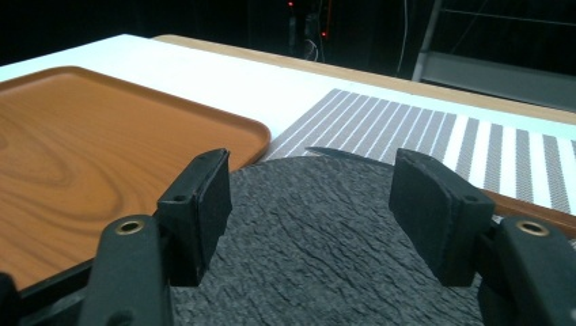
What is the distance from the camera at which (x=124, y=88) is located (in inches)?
15.08

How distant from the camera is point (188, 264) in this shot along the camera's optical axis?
74mm

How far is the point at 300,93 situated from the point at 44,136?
288 mm

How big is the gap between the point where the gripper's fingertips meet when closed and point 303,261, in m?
0.082

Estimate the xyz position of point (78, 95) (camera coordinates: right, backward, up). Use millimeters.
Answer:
(-269, -377, 86)

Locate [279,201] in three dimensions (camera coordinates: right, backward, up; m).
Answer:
(-0.006, -0.208, -0.027)

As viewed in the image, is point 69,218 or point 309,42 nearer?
point 69,218

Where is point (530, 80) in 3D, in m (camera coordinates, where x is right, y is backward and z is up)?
(1.059, -1.276, 0.357)

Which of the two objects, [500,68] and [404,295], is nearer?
[404,295]

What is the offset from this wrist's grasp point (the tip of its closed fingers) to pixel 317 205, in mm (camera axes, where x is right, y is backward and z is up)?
(12, -94, -23)

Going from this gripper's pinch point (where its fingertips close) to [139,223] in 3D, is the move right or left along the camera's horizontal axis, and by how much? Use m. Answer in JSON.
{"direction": "left", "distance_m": 0.043}

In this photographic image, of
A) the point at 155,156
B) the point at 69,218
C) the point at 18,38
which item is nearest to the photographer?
the point at 69,218

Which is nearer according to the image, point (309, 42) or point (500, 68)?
point (500, 68)

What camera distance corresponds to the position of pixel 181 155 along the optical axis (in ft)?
0.896

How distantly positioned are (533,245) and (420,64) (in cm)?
165.6

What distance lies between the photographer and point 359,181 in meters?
0.219

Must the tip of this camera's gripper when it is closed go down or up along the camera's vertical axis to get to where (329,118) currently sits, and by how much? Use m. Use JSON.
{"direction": "up", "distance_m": 0.056}

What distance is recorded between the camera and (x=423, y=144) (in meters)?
0.287

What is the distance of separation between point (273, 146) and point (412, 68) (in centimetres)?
154.5

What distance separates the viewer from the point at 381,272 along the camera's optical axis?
0.554 ft

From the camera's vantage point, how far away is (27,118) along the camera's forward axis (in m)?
0.329

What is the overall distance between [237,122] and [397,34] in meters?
1.542

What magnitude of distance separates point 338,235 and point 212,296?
0.084 m

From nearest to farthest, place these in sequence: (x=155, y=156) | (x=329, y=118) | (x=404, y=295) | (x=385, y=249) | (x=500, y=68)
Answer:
1. (x=404, y=295)
2. (x=385, y=249)
3. (x=155, y=156)
4. (x=329, y=118)
5. (x=500, y=68)

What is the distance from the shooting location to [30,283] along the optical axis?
17.2 centimetres

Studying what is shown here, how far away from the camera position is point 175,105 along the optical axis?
34.3cm

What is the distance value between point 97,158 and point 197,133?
0.305 feet
